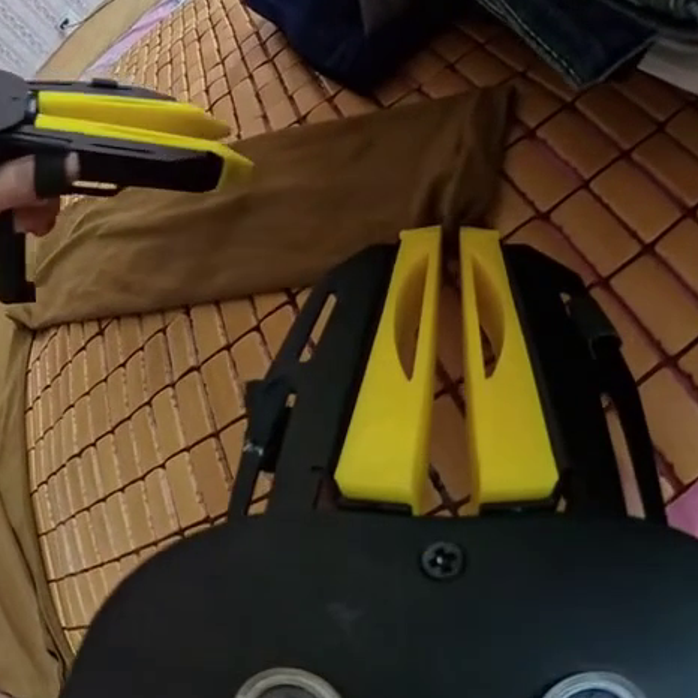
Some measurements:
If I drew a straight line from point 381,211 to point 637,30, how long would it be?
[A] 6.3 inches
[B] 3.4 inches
[A]
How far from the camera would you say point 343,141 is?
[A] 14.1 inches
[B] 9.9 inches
[B]
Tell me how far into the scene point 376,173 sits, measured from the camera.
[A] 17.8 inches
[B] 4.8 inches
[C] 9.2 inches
[C]
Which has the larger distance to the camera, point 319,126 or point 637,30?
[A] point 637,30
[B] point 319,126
[B]
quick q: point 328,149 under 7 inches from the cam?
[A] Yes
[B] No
[B]
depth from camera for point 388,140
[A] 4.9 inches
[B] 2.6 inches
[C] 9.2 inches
[C]
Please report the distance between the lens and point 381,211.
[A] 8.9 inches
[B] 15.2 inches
[A]
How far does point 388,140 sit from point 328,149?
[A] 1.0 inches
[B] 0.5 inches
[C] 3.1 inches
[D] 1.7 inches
[D]
